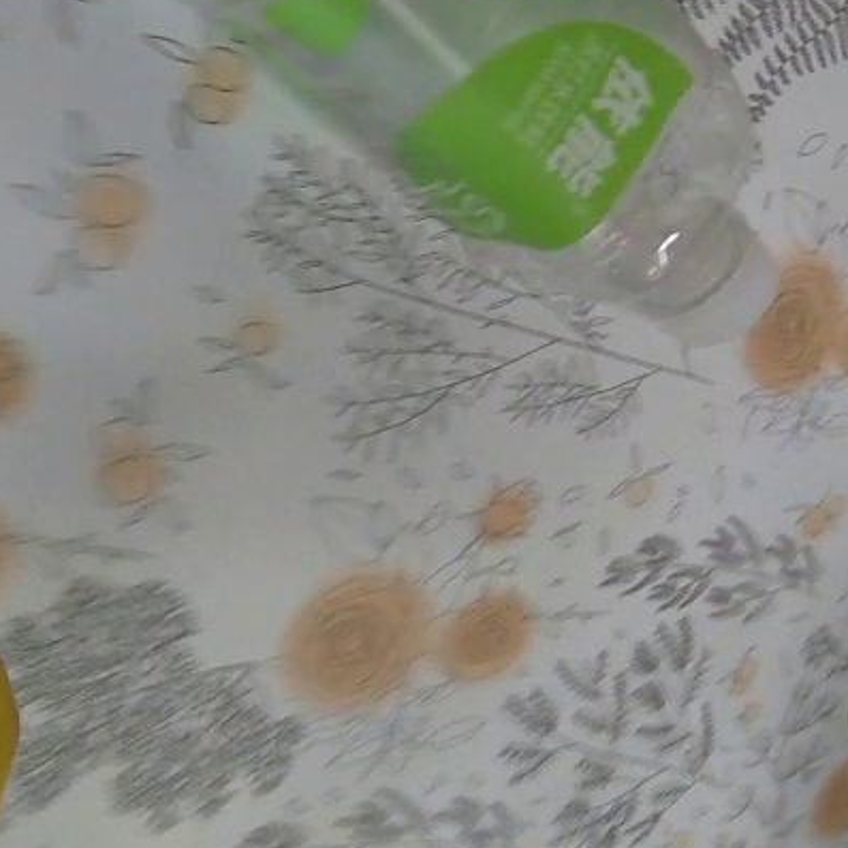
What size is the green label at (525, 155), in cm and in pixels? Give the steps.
True size ~ 5.3 cm
Edges: (450, 221), (656, 42)
Size in the image = sqrt((656 - 450)**2 + (221 - 42)**2) = 273 px
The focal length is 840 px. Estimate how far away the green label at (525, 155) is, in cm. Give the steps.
Distance = focal length * true size / size in the image = 840 * 5.3 / 273 = 16.3 cm
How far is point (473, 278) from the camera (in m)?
0.215
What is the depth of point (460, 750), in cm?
24.9
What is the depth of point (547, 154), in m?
0.154
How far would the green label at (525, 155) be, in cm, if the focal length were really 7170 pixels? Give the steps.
Distance = focal length * true size / size in the image = 7170 * 5.3 / 273 = 139.2 cm
